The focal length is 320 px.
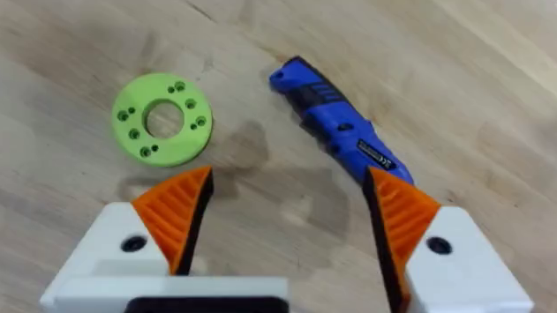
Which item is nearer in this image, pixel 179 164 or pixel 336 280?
pixel 179 164

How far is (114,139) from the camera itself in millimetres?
313

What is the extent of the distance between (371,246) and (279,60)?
0.779ft

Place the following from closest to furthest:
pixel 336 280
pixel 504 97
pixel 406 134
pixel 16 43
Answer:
pixel 16 43 < pixel 336 280 < pixel 406 134 < pixel 504 97

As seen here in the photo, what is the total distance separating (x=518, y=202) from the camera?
43.0 cm

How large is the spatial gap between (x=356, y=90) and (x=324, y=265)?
0.671ft

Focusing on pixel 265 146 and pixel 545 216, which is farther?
pixel 545 216

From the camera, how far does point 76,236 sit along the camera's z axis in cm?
30.2

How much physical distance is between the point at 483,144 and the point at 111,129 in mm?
442

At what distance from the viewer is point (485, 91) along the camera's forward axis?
0.423 meters

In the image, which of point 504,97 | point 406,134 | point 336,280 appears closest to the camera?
point 336,280

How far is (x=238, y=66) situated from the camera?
0.345 m

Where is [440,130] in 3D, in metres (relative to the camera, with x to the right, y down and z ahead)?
(0.203, -0.033, 0.403)

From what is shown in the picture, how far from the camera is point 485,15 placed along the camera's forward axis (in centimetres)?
42.6

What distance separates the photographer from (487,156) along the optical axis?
42.0 cm

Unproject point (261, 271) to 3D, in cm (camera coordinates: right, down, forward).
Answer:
(-1.8, 12.1, 34.3)

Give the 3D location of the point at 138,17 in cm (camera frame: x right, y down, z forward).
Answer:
(-14.0, -13.9, 32.1)

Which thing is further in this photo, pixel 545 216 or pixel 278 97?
pixel 545 216

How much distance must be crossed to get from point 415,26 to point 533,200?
286 mm

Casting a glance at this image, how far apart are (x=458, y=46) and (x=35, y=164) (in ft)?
1.621

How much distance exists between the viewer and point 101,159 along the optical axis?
309mm

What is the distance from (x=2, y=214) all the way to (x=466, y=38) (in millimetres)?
548

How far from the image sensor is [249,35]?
349 millimetres
